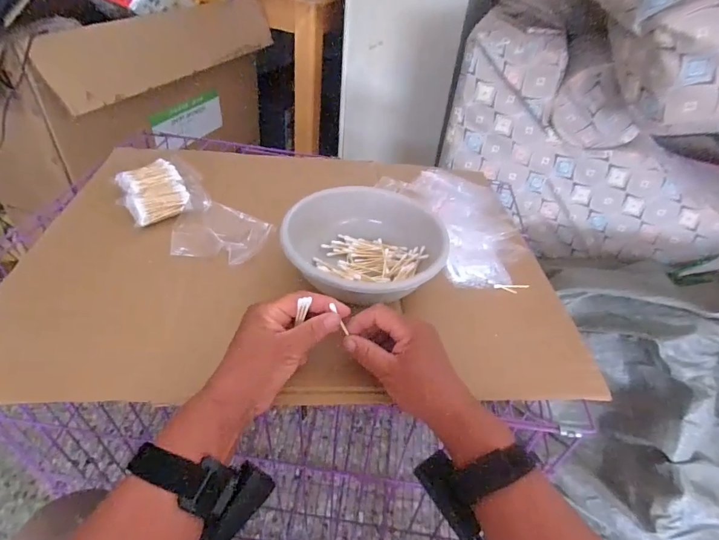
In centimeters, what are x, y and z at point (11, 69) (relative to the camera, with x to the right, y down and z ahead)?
(-61.6, -35.4, 72.3)

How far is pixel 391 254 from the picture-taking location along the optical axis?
1.716 ft

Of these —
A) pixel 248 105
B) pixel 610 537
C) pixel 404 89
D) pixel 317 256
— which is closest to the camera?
pixel 317 256

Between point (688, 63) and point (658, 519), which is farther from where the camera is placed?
point (658, 519)

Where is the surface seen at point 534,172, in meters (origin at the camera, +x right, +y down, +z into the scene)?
(0.380, -0.210, 0.883)

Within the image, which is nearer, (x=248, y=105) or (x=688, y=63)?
(x=688, y=63)

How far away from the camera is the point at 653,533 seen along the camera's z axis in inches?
26.85

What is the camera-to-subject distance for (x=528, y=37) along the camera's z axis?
763mm

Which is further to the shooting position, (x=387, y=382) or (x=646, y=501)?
(x=646, y=501)

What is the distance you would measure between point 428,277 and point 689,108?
51.7 cm

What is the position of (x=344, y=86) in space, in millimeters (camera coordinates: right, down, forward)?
(-46, -558, 1242)

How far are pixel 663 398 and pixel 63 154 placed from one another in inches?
48.71

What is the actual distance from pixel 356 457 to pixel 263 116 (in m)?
1.184

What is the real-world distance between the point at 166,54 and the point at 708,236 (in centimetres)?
126.8

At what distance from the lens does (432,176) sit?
0.687m

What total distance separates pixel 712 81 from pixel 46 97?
3.637ft

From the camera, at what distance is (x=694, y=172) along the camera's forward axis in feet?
3.038

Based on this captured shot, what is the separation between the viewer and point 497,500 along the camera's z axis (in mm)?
313

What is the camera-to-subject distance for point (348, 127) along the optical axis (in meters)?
1.304

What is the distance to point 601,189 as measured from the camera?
2.821ft

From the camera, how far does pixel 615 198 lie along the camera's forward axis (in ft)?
2.822

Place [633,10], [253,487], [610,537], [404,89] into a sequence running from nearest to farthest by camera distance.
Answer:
[253,487]
[633,10]
[610,537]
[404,89]

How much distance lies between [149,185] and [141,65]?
1.602 ft
